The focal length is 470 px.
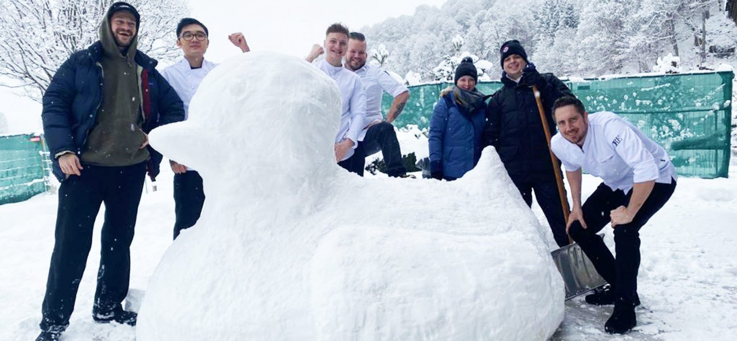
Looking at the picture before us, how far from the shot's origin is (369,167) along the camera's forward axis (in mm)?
7242

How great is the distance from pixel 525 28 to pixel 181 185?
47513 millimetres

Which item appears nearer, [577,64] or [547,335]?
[547,335]

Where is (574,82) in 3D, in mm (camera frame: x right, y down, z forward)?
(4066, -1729, 9227)

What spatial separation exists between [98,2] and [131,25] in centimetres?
1401

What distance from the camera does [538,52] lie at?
40031mm

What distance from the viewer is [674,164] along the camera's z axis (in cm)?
825

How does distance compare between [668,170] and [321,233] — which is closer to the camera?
[321,233]

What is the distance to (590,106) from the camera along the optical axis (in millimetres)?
9195

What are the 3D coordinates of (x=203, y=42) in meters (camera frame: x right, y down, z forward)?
(-1.12, -0.87, 3.18)

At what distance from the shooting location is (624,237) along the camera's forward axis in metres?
2.67

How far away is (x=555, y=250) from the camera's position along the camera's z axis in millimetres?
2941

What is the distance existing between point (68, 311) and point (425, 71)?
149 ft

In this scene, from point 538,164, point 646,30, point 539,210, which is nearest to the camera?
point 538,164

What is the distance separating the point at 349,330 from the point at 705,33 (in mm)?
34647

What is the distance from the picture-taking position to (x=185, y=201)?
3.07 meters

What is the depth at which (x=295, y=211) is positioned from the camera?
1.71 metres

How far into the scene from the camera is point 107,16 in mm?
2643

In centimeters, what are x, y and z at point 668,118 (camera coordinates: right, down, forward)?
(533, -93, 830)

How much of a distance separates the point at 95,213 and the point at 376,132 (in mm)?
1794

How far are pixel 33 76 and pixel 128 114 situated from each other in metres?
14.7

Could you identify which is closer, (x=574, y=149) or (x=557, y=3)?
(x=574, y=149)

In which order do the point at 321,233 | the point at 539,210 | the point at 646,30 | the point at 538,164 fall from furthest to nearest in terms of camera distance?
the point at 646,30
the point at 539,210
the point at 538,164
the point at 321,233
